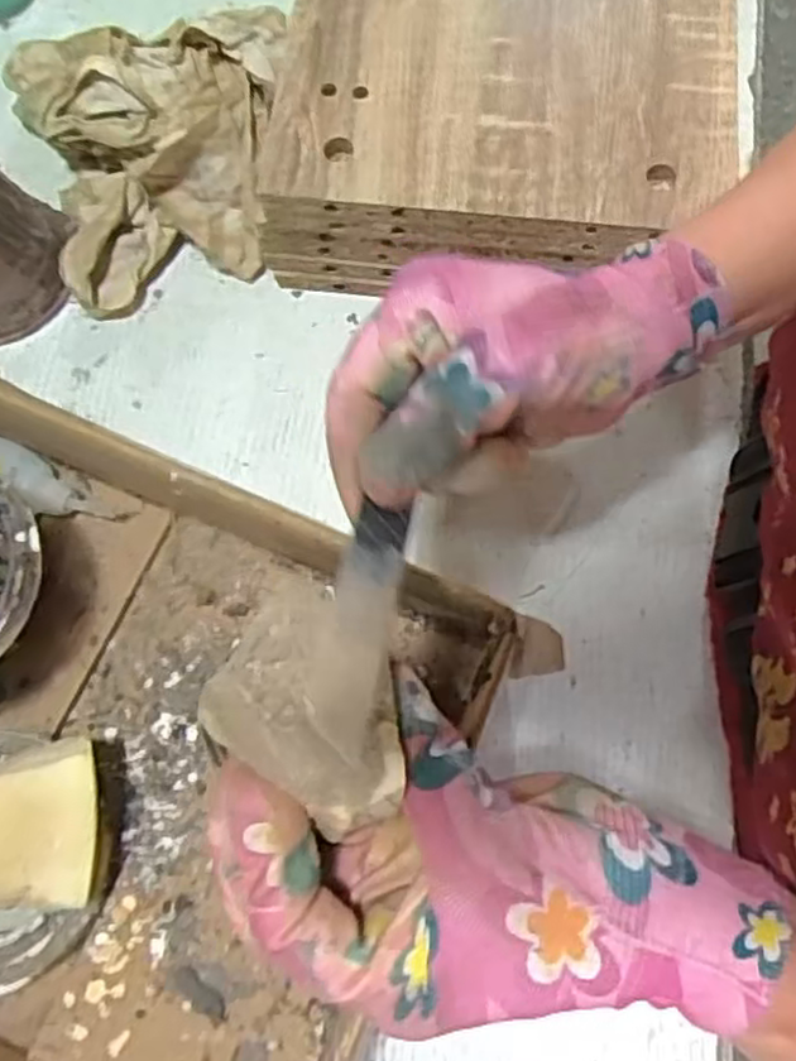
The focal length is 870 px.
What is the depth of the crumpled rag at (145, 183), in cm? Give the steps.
Endpoints: (110, 26), (110, 320)
Physical span ~ 16.4 cm
Span in the image = 320 - 26 = 294 px
Depth = focal length * physical span / span in the image = 870 * 16.4 / 294 = 48.5 cm
